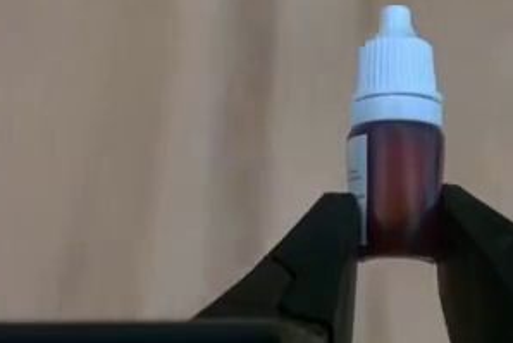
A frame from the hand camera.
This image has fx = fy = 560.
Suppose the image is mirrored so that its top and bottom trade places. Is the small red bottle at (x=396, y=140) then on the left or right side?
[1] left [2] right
2
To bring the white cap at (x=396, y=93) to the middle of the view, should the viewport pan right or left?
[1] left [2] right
2
